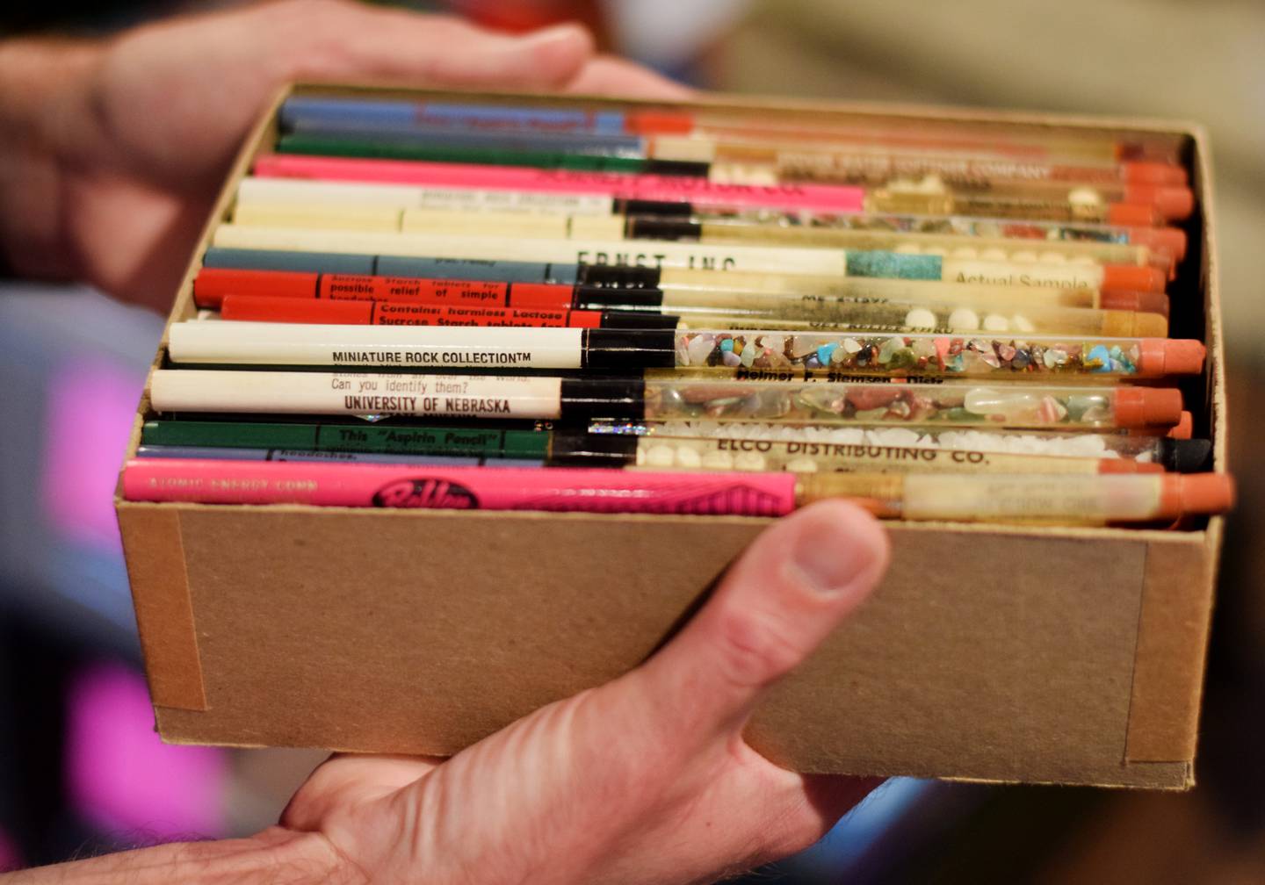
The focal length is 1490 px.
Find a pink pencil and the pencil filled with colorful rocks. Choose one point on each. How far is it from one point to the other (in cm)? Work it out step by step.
Pink pencil: at (684, 488), depth ≈ 18.9 cm
Pencil filled with colorful rocks: at (684, 322), depth ≈ 20.7 cm
Difference across the image ≈ 2.2 cm
Depth difference = 20.7 - 18.9 = 1.8 cm
Distance = √(difference across the image² + depth difference²) = √(2.2² + 1.8²) = 2.8 cm
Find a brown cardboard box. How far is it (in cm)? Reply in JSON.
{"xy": [632, 580], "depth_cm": 19.1}
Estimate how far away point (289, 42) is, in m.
0.29
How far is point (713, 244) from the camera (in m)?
0.22
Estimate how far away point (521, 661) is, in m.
0.20
